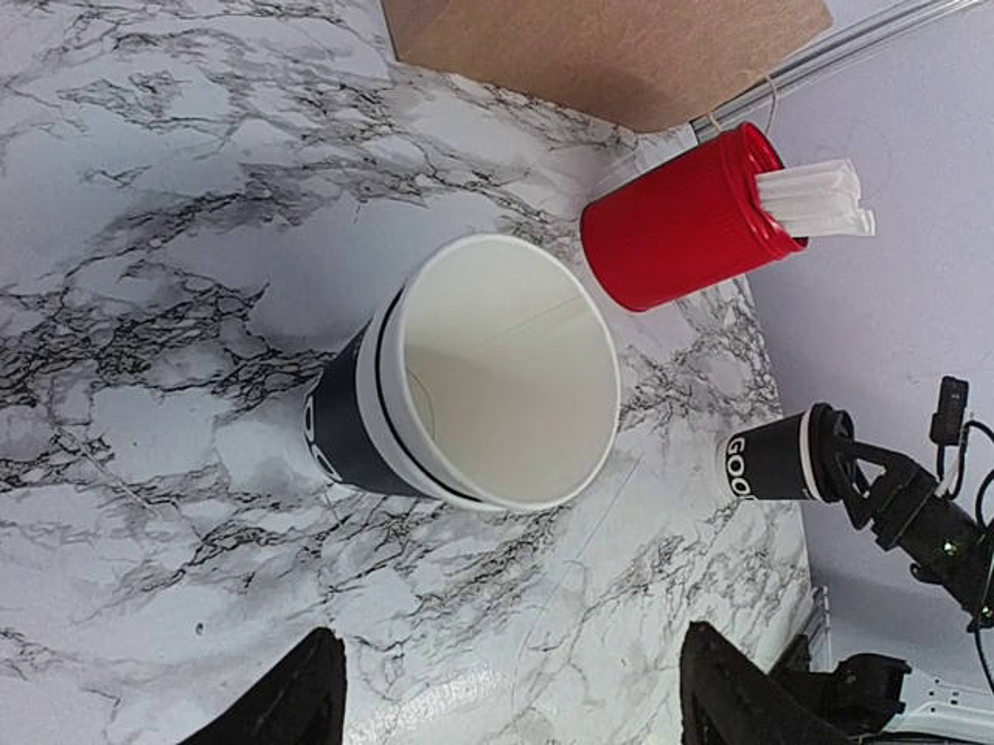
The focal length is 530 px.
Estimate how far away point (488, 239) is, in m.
0.159
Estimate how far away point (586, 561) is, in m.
0.332
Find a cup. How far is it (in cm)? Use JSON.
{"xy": [474, 396], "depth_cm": 23.5}
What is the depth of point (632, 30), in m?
0.334
